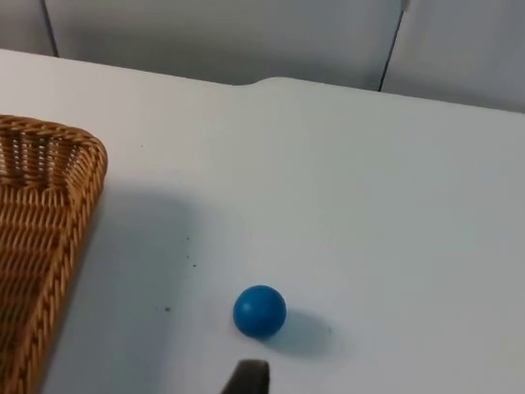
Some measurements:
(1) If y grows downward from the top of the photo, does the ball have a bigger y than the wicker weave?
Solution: yes
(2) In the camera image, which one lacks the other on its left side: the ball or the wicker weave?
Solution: the wicker weave
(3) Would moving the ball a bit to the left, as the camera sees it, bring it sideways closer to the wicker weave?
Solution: yes
